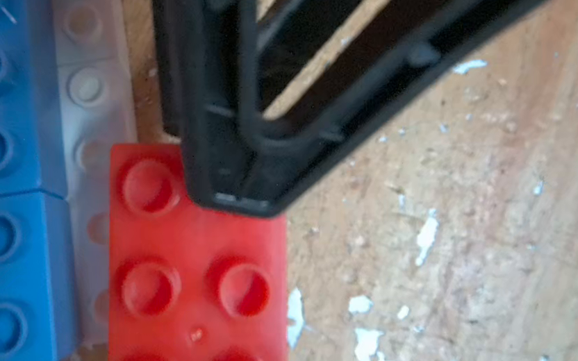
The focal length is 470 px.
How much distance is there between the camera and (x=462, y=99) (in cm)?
14.3

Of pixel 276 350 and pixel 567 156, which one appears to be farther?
pixel 567 156

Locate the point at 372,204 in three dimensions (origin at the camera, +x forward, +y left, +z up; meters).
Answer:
(0.134, -0.021, -0.006)

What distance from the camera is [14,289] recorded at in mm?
79

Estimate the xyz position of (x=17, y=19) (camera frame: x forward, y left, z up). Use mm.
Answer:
(85, 56, 31)

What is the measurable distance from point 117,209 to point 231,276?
2.4 cm

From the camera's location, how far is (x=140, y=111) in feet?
0.41

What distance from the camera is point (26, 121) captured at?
0.08 m

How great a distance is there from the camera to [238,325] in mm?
85

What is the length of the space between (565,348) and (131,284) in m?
0.11

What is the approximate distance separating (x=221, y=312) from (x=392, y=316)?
6.1 cm

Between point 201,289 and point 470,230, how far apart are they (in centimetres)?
8.3

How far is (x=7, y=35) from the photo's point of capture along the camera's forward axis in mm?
85

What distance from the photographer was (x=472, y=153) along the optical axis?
0.14 meters

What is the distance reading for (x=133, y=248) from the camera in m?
0.08

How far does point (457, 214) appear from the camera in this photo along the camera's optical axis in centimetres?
13.8

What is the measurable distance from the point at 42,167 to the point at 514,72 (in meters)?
0.13

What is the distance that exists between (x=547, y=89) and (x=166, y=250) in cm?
11.7

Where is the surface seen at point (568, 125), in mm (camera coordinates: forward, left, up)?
(148, -73, 15)
